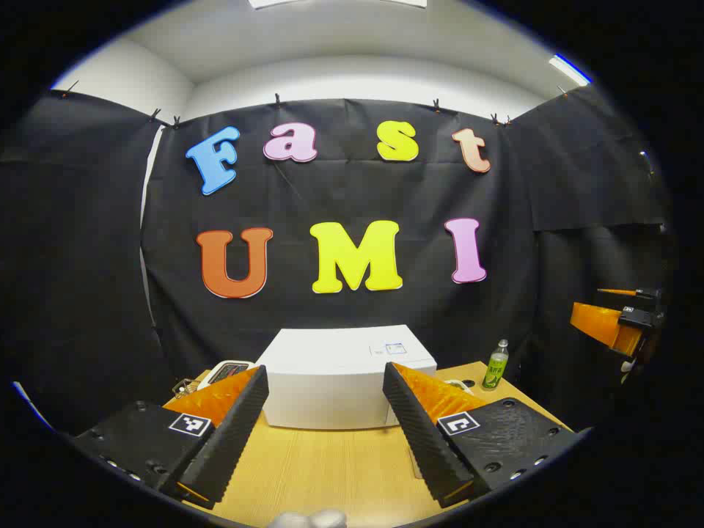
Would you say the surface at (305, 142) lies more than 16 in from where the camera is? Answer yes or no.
yes
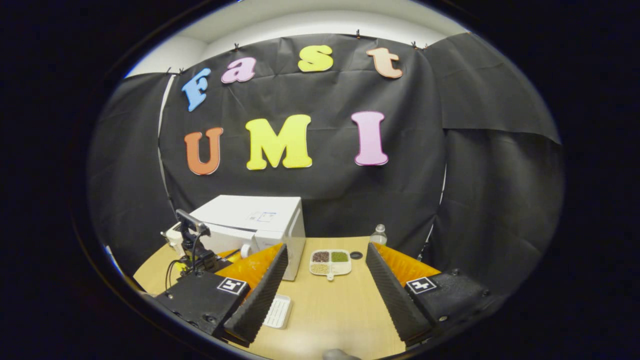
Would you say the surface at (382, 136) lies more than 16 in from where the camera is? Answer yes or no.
yes
